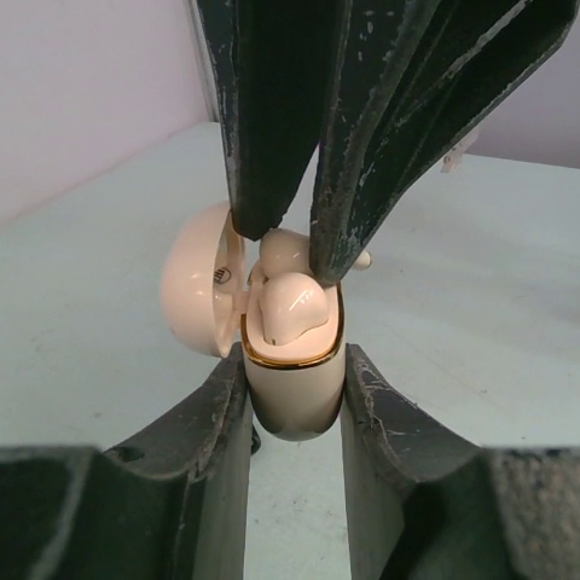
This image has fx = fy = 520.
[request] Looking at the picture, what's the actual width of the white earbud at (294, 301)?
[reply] about 0.6 inches
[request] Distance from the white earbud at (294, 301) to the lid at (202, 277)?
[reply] about 0.8 inches
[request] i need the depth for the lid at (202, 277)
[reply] about 4.0 inches
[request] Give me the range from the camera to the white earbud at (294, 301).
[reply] about 4.3 inches
